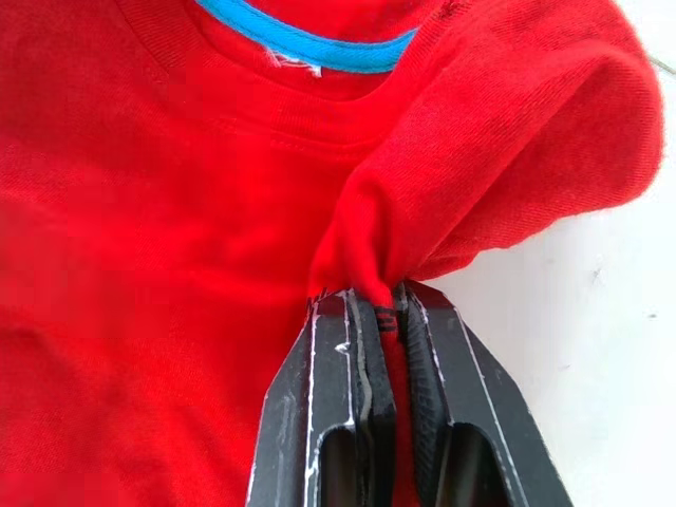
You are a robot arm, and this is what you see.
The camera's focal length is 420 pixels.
> does point (113, 199) exceed 2 inches in distance from the camera
Write 1 for yes and 0 for no.
1
> distance from camera to point (648, 85)? Reply in plain English.
Somewhere near 3.0 inches.
> which is deeper point (561, 72) or point (188, 359)
Reply in plain English.
Point (188, 359), I'd say.
